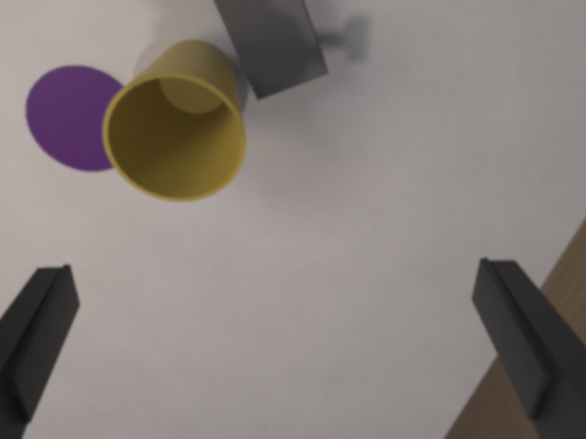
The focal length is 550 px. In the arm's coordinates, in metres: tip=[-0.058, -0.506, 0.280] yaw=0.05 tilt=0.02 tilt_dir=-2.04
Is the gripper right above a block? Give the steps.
Block: pixel (269, 25)
Spot straight below the gripper: (272, 21)
Offset right in the image ≈ -0.002 m
Offset up in the image ≈ -0.002 m
Image right, in the arm's axes = (cos(yaw), sin(yaw)) = (cos(0.05), sin(0.05)) = (0.999, 0.050)
Image up, in the arm's axes = (-sin(yaw), cos(yaw)) = (-0.050, 0.999)
Move = offset right × image right + offset up × image up = -0.002 × (0.999, 0.050) + (-0.002) × (-0.050, 0.999) = (-0.002, -0.002) m
Target = tip + move = (-0.058, -0.506) + (-0.002, -0.002) = (-0.060, -0.508) m
Distance to move = √((-0.002)² + (-0.002)²) = 0.003 m
Lined up (within 0.02 m)? 0.003 < 0.02, so yes
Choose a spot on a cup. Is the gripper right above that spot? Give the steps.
Cup: pixel (179, 125)
Spot straight below the gripper: (272, 21)
Offset right in the image ≈ -0.074 m
Offset up in the image ≈ -0.079 m
Image right, in the arm's axes = (cos(yaw), sin(yaw)) = (cos(0.05), sin(0.05)) = (0.999, 0.050)
Image up, in the arm's axes = (-sin(yaw), cos(yaw)) = (-0.050, 0.999)
Move = offset right × image right + offset up × image up = -0.074 × (0.999, 0.050) + (-0.079) × (-0.050, 0.999) = (-0.070, -0.083) m
Target = tip + move = (-0.058, -0.506) + (-0.070, -0.083) = (-0.128, -0.589) m
Distance to move = √((-0.070)² + (-0.083)²) = 0.109 m
Lined up (within 0.02 m)? 0.109 ≥ 0.02, so no
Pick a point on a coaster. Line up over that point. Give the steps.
Coaster: pixel (72, 115)
Spot straight below the gripper: (272, 21)
Offset right in the image ≈ -0.165 m
Offset up in the image ≈ -0.079 m
Image right, in the arm's axes = (cos(yaw), sin(yaw)) = (cos(0.05), sin(0.05)) = (0.999, 0.050)
Image up, in the arm's axes = (-sin(yaw), cos(yaw)) = (-0.050, 0.999)
Move = offset right × image right + offset up × image up = -0.165 × (0.999, 0.050) + (-0.079) × (-0.050, 0.999) = (-0.161, -0.087) m
Target = tip + move = (-0.058, -0.506) + (-0.161, -0.087) = (-0.219, -0.593) m
Distance to move = √((-0.161)² + (-0.087)²) = 0.183 m
Already lined up (within 0.02 m)? 0.183 ≥ 0.02, so no
